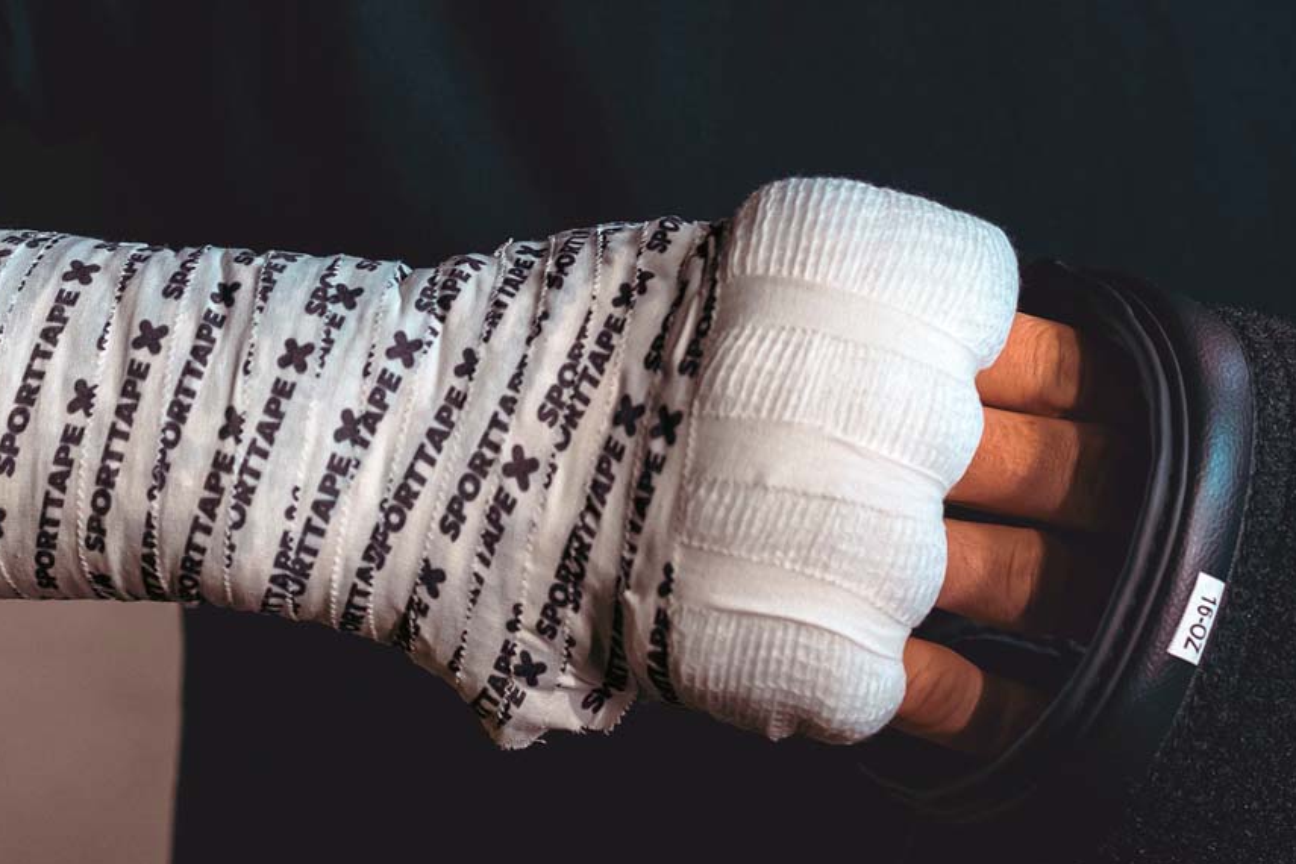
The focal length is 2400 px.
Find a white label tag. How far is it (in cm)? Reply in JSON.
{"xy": [1198, 617], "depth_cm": 47.9}
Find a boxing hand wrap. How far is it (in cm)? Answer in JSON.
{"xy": [457, 441], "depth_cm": 48.3}
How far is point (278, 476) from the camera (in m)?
0.480
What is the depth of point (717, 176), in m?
0.644
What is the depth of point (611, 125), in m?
0.640
